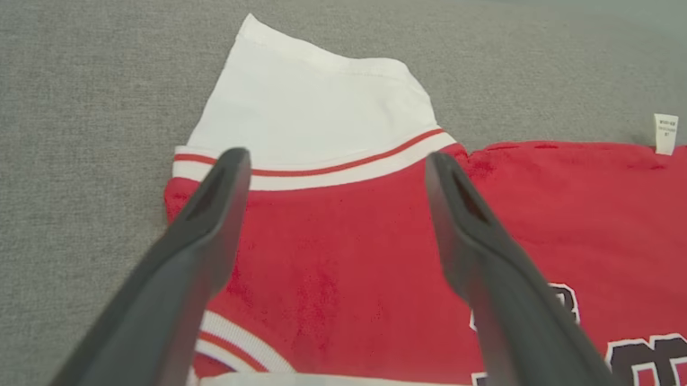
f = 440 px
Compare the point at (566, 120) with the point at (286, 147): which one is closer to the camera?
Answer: The point at (286, 147)
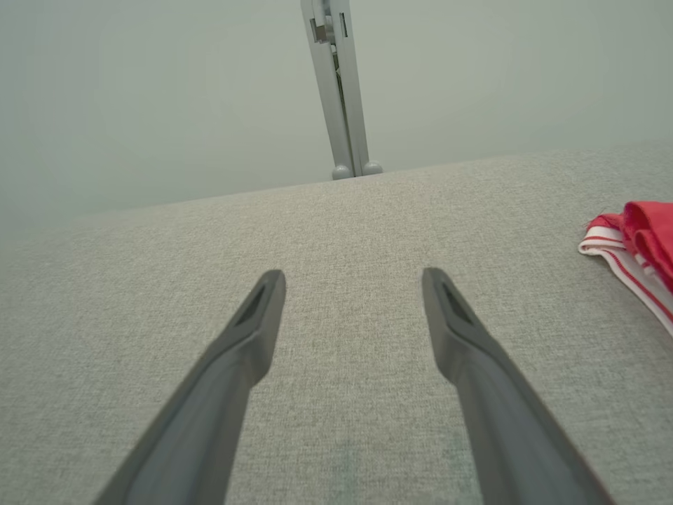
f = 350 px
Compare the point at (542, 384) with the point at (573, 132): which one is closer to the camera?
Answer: The point at (542, 384)
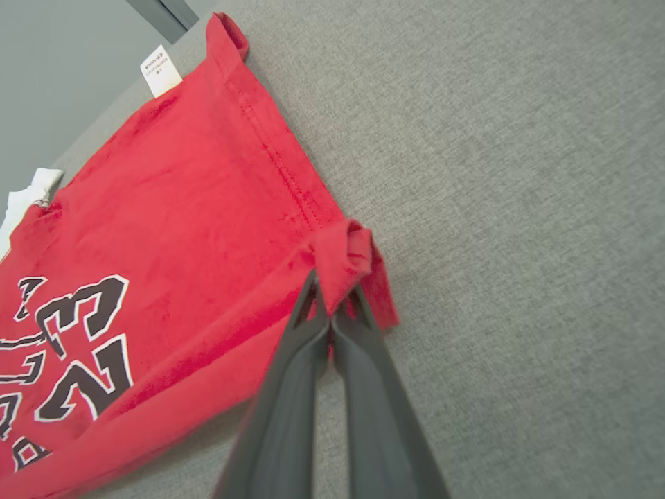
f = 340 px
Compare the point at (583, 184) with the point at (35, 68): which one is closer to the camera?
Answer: The point at (583, 184)
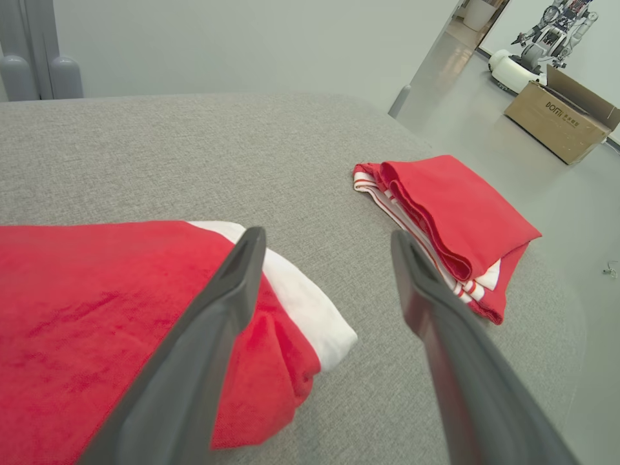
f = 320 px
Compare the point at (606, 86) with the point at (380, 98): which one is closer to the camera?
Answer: The point at (380, 98)
